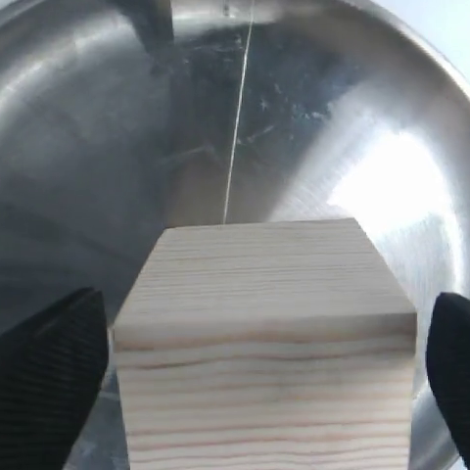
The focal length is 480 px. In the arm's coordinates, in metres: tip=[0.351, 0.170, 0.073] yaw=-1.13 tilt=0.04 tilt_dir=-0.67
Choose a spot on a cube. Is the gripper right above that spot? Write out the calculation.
Cube: at (263, 343)
Going straight down, the gripper lands at: (268, 350)
Error right in the picture ≈ -0.002 m
Error up in the picture ≈ 0.008 m
Picture right, in the arm's axes = (cos(yaw), sin(yaw)) = (cos(-1.13), sin(-1.13)) = (0.427, -0.904)
Picture up, in the arm's axes = (-sin(yaw), cos(yaw)) = (0.904, 0.427)
Move = error right × picture right + error up × picture up = -0.002 × (0.427, -0.904) + 0.008 × (0.904, 0.427) = (0.006, 0.005) m
Goal = tip + move = (0.351, 0.170) + (0.006, 0.005) = (0.357, 0.175) m
Length of the move = √(0.006² + 0.005²) = 0.008 m
Lined up (within 0.02 m)? 0.008 < 0.02, so yes
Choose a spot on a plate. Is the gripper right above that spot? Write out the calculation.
Plate: at (69, 147)
Going straight down, the gripper lands at: (268, 350)
Error right in the picture ≈ -0.072 m
Error up in the picture ≈ 0.033 m
Picture right, in the arm's axes = (cos(yaw), sin(yaw)) = (cos(-1.13), sin(-1.13)) = (0.427, -0.904)
Picture up, in the arm's axes = (-sin(yaw), cos(yaw)) = (0.904, 0.427)
Move = error right × picture right + error up × picture up = -0.072 × (0.427, -0.904) + 0.033 × (0.904, 0.427) = (-0.001, 0.079) m
Goal = tip + move = (0.351, 0.170) + (-0.001, 0.079) = (0.350, 0.249) m
Length of the move = √((-0.001)² + 0.079²) = 0.079 m
Lined up (within 0.02 m)? 0.079 ≥ 0.02, so no
